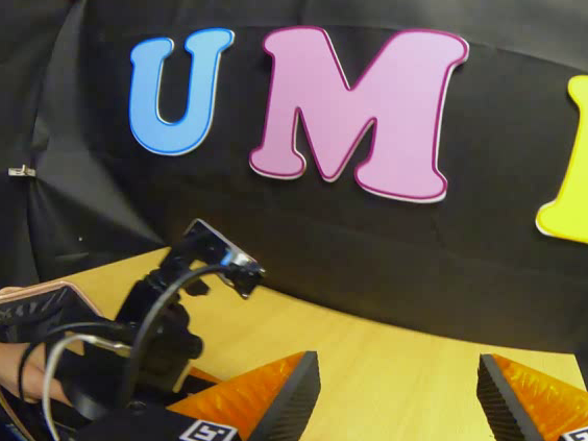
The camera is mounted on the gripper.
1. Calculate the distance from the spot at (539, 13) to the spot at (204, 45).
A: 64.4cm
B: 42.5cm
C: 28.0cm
A
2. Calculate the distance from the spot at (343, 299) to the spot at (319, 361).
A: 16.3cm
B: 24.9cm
A
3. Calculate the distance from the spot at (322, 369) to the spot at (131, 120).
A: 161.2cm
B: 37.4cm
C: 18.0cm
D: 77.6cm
D
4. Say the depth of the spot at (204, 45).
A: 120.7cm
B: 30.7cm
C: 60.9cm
C
